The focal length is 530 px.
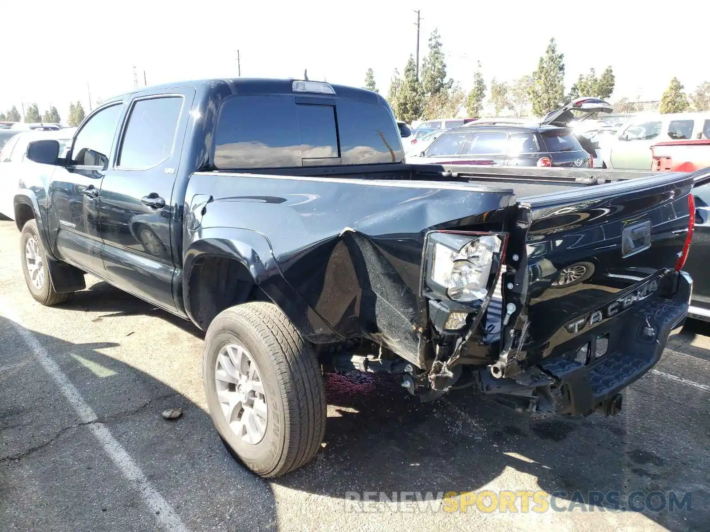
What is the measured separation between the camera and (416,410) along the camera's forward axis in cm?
352

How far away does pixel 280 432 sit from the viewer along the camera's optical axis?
2.58m

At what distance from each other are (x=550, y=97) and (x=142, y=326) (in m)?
40.7

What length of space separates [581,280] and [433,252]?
76 cm

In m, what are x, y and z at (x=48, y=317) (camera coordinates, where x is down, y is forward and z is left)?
(0.50, 5.21, 2.99)

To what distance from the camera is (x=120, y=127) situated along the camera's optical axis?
3.97 metres

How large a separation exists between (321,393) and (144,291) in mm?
1797

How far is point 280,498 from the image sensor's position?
2.69 meters

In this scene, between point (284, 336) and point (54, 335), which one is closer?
point (284, 336)

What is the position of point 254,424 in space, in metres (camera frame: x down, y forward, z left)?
(0.84, 2.84, 0.54)

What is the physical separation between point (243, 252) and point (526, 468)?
1937 millimetres

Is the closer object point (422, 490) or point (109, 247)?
point (422, 490)

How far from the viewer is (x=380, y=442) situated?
315 centimetres

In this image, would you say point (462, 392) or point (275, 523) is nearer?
point (275, 523)

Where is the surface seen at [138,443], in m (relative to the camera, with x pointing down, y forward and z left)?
(1.04, 3.14, 1.27)

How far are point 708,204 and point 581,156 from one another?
4.85 meters

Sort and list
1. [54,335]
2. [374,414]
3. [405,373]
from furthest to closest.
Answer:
[54,335] > [374,414] > [405,373]

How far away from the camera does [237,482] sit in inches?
111

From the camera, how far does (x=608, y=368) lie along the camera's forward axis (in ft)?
8.66

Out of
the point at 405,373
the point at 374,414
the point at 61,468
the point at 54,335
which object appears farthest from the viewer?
the point at 54,335

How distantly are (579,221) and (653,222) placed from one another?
73 centimetres

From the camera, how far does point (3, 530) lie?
8.00 ft

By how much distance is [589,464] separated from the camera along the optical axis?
2.97 m
